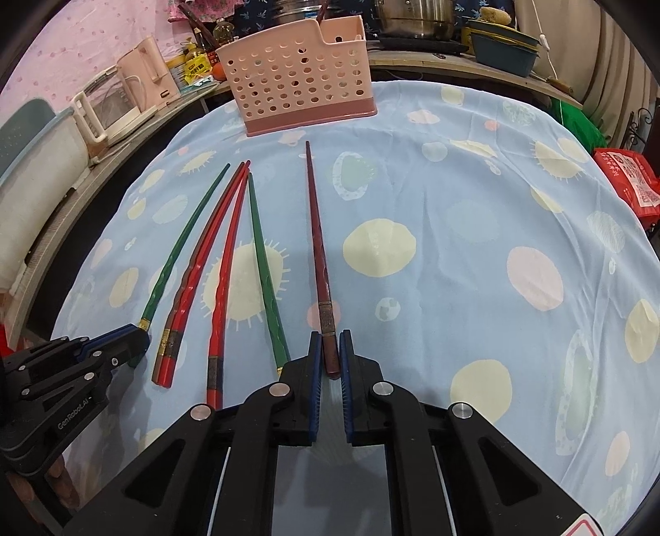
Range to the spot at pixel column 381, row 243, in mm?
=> 161
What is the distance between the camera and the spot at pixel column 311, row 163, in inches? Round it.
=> 9
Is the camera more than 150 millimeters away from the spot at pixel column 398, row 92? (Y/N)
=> Y
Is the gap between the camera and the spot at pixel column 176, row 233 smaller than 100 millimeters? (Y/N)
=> N
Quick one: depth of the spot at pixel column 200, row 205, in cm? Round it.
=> 23
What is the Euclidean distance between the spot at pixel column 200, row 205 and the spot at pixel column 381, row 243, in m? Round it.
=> 0.19
